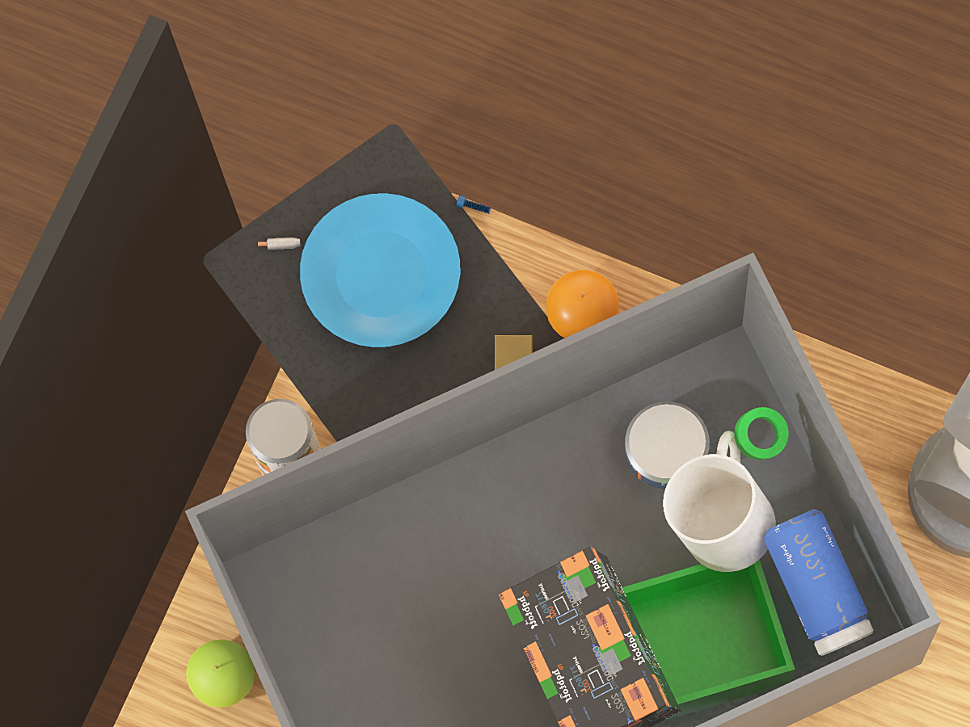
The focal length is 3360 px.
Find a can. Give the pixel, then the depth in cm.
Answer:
[280, 434], 331.7 cm

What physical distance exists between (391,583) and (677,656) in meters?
0.297

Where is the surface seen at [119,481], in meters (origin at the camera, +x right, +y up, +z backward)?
(-0.431, -0.139, -3.964)

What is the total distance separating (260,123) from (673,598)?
134.2cm

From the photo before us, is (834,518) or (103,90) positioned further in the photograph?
(103,90)

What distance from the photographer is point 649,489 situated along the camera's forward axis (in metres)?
3.409

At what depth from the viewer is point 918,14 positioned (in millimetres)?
4496

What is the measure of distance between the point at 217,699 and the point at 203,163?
0.707 metres

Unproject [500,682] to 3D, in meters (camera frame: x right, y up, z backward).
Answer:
(0.016, -0.320, -3.362)

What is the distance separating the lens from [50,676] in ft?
13.184

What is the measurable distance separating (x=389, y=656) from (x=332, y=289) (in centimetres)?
38.9

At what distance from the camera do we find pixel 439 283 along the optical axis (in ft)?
11.376

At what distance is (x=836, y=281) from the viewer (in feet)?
14.443

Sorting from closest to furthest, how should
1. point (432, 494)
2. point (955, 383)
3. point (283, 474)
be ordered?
point (283, 474), point (432, 494), point (955, 383)

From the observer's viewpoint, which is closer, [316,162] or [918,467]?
[918,467]

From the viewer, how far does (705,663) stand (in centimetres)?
335.6

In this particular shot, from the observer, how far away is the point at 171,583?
14.209 feet

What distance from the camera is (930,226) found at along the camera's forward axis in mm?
4417
